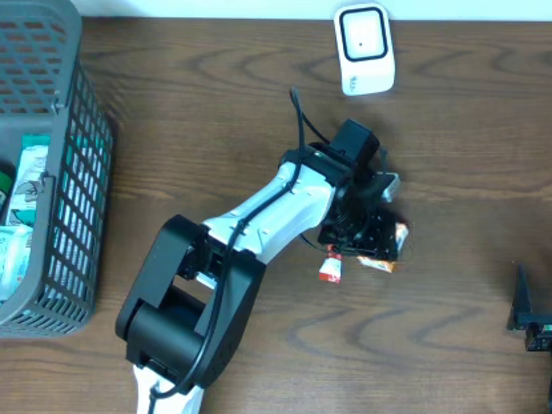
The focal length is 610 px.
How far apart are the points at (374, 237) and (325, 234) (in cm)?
8.2
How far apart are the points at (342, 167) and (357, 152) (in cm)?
6.1
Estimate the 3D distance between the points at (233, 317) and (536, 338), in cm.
39.1
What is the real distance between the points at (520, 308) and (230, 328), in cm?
37.5
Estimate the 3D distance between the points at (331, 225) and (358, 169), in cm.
7.9
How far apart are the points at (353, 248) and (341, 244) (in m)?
0.022
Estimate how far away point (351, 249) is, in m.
0.819
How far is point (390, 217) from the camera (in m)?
0.802
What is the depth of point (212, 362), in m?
0.499
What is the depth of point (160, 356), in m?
0.508
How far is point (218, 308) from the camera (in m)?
0.490
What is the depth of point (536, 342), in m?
0.722
